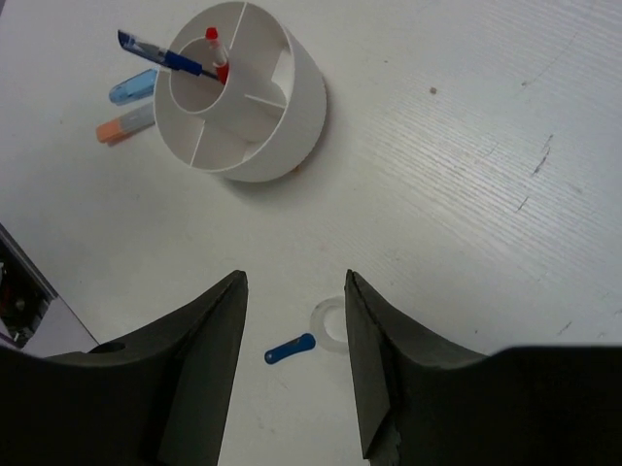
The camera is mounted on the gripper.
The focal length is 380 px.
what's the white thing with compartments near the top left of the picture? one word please organizer
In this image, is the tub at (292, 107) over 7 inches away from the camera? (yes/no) yes
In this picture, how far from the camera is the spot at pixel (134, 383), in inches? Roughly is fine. about 2 inches
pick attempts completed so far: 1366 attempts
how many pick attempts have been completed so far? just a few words 1366 attempts
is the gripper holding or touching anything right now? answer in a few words nothing, it looks empty
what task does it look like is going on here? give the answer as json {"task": "putting pens and markers into a white holder"}
